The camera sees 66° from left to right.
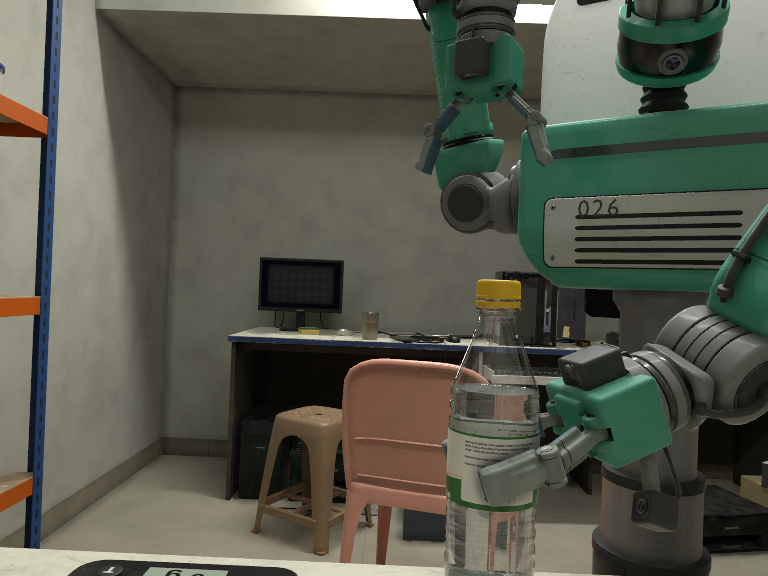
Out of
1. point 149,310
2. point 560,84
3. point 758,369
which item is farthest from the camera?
point 149,310

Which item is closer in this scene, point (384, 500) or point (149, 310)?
point (384, 500)

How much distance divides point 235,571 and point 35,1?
2.299m

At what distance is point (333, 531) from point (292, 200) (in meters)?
1.812

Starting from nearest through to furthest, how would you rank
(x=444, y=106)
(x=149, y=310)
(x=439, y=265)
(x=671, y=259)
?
(x=671, y=259)
(x=444, y=106)
(x=149, y=310)
(x=439, y=265)

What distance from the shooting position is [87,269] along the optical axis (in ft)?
8.112

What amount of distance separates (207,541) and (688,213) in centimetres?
213.1

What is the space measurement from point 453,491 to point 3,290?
2025 mm

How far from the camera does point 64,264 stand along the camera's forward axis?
229.8 cm

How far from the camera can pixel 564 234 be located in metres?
0.850

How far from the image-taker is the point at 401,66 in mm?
2942

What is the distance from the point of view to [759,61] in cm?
90.3

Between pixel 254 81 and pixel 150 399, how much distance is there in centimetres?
183.5

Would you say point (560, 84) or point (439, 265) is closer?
point (560, 84)

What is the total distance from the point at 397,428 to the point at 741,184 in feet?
3.585

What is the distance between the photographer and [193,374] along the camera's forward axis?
3369 millimetres

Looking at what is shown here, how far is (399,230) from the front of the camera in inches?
132.16

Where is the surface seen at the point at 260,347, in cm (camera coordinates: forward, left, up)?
(275.3, 58.0, -27.9)

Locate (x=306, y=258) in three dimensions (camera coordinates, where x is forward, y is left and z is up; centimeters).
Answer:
(336.3, 44.5, 16.9)

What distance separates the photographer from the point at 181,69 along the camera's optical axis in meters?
3.106

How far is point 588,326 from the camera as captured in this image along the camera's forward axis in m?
3.341

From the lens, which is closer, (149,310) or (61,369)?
(61,369)

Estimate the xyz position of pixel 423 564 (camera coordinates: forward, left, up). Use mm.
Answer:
(2140, -144, -1010)
